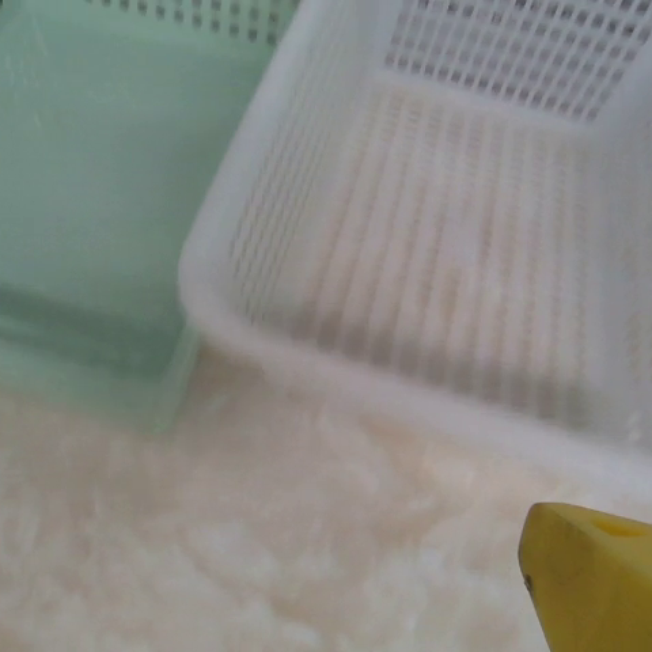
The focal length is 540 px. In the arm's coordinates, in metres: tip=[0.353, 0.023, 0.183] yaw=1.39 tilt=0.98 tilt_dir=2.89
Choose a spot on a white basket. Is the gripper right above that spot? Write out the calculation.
White basket: pixel (444, 234)
Where the gripper would land: (214, 595)
Offset right in the image ≈ 0.142 m
Offset up in the image ≈ 0.217 m
Image right, in the arm's axes = (cos(yaw), sin(yaw)) = (cos(1.39), sin(1.39)) = (0.180, 0.984)
Image up, in the arm's axes = (-sin(yaw), cos(yaw)) = (-0.984, 0.180)
Move = offset right · image right + offset up · image up = 0.142 · (0.180, 0.984) + 0.217 · (-0.984, 0.180) = (-0.188, 0.179) m
Target = tip + move = (0.353, 0.023) + (-0.188, 0.179) = (0.165, 0.202) m
Distance to move = √((-0.188)² + 0.179²) = 0.260 m
Lined up (within 0.02 m)? 0.260 ≥ 0.02, so no
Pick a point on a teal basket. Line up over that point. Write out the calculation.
Teal basket: pixel (25, 150)
Where the gripper would land: (214, 595)
Offset right in the image ≈ -0.141 m
Offset up in the image ≈ 0.267 m
Image right, in the arm's axes = (cos(yaw), sin(yaw)) = (cos(1.39), sin(1.39)) = (0.180, 0.984)
Image up, in the arm's axes = (-sin(yaw), cos(yaw)) = (-0.984, 0.180)
Move = offset right · image right + offset up · image up = -0.141 · (0.180, 0.984) + 0.267 · (-0.984, 0.180) = (-0.288, -0.091) m
Target = tip + move = (0.353, 0.023) + (-0.288, -0.091) = (0.065, -0.068) m
Distance to move = √((-0.288)² + (-0.091)²) = 0.302 m
Already lined up (within 0.02 m)? 0.302 ≥ 0.02, so no
